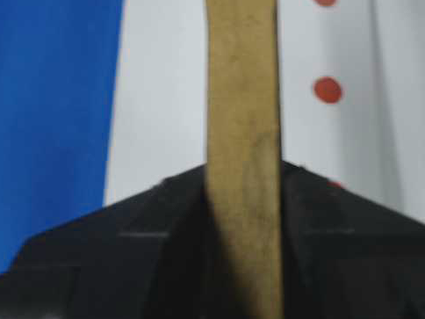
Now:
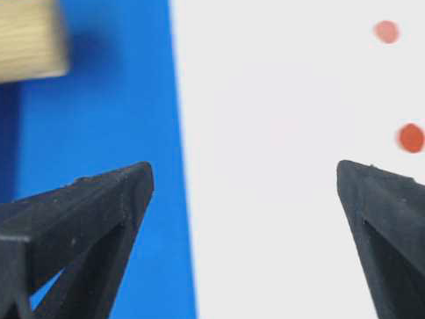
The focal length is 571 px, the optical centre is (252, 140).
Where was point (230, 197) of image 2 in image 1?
[152, 107]
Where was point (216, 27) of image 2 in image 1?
out of view
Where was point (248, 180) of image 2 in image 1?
[172, 96]
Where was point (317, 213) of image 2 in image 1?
hidden
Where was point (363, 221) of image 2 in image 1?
on the gripper
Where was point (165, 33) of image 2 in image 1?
out of view
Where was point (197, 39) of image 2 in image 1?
out of view
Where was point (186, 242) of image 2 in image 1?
[102, 140]
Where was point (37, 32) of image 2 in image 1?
out of view
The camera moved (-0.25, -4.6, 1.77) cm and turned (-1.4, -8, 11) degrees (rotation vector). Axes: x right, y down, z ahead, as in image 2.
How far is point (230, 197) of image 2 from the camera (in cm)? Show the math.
Same point in image 1: (152, 107)
Lens distortion: small
Corrected for the turn = (152, 107) rotated by (1.4, 8, -11) degrees = (226, 106)
Disparity in y = 106 - 197 = -91 px
Pixels from centre = 106 - 140 = -34 px
Depth = (focal length * move down - pixels from centre * move ahead) / disparity = (571 * (-4.6) - (-34) * 1.77) / (-91) = (-2626.6 - (-60.18)) / (-91) = -2566.42 / (-91) = 28.2 cm
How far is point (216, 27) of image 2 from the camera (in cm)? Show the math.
Same point in image 1: out of view, so can't triangulate
Depth ≈ 31.3 cm
